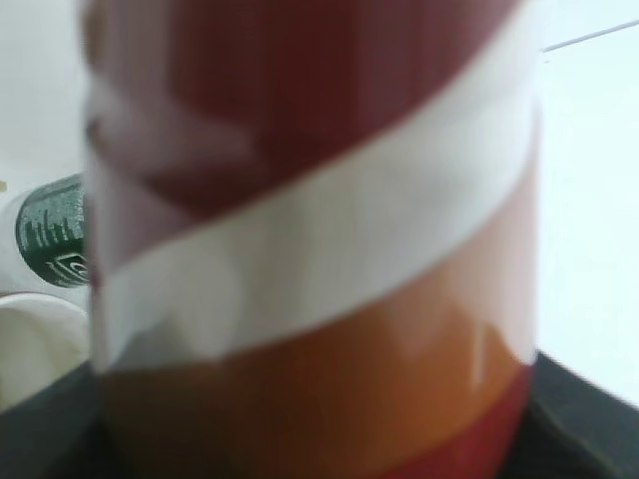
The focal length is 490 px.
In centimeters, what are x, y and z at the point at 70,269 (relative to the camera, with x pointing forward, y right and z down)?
(22.9, -11.6, 2.3)

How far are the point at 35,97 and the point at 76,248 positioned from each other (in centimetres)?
11.7

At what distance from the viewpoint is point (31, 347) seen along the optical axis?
0.676 ft

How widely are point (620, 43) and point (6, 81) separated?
1.357 feet

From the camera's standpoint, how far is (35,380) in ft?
0.693

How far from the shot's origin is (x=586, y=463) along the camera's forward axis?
6.3 centimetres

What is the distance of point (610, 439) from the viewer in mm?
64

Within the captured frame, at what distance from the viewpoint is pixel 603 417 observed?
0.069 metres

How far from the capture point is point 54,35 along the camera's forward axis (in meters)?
0.302

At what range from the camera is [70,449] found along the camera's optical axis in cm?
6.5

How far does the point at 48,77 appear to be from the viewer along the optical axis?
0.293 m

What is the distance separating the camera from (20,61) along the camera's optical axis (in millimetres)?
279

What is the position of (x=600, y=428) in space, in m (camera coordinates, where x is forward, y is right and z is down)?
(0.066, 0.038, 0.028)

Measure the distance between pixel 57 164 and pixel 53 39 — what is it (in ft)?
0.260

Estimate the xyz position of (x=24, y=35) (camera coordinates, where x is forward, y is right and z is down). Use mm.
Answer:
(284, -171, -107)
